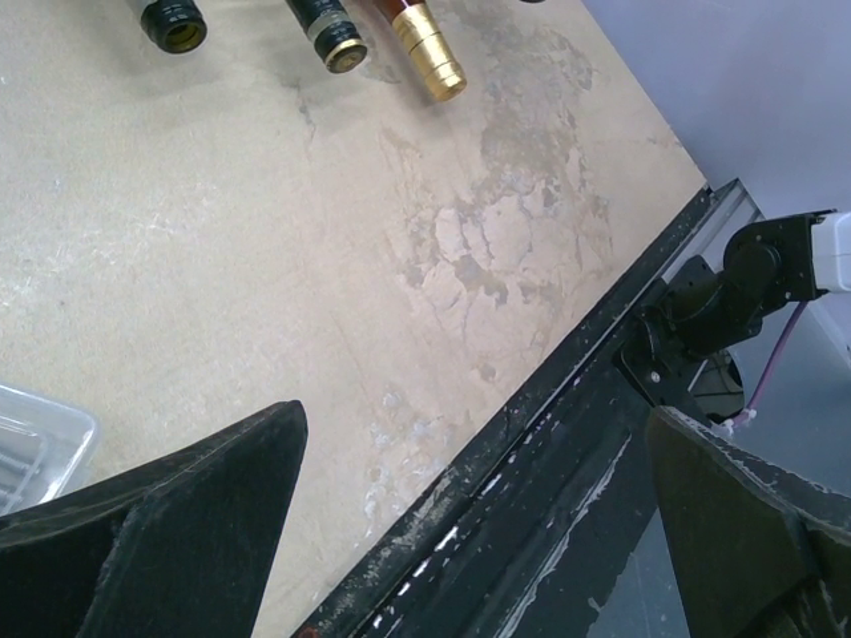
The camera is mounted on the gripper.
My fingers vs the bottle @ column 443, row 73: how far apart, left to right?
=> Looks like 36 mm left.
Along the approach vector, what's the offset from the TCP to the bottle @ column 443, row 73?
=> 328 mm along the approach axis.
